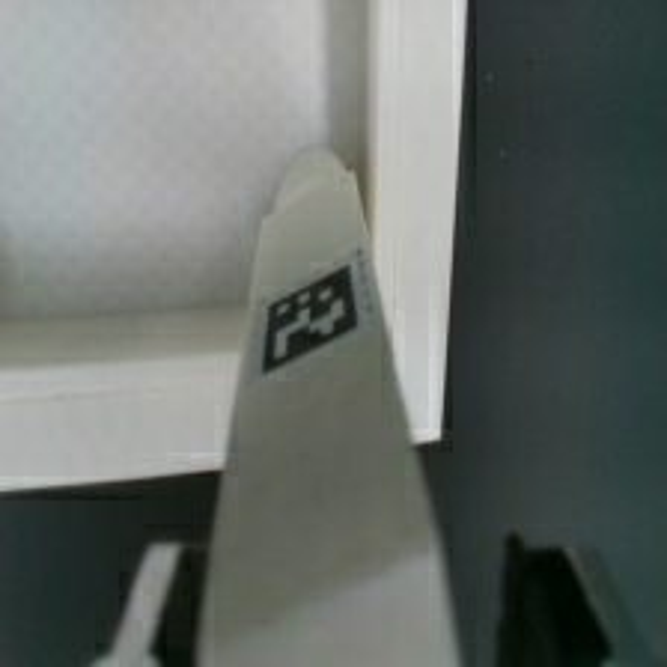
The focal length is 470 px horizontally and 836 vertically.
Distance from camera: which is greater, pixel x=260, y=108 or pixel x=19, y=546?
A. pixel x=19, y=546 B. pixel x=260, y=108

A

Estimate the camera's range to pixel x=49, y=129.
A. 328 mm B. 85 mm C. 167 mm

C

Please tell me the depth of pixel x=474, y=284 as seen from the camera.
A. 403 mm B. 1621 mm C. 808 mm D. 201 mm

D

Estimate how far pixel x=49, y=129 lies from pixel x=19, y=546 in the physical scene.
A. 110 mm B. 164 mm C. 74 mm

A

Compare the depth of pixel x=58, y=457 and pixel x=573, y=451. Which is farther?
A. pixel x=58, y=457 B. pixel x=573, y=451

B

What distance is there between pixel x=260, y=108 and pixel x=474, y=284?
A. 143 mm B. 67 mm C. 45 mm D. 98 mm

D

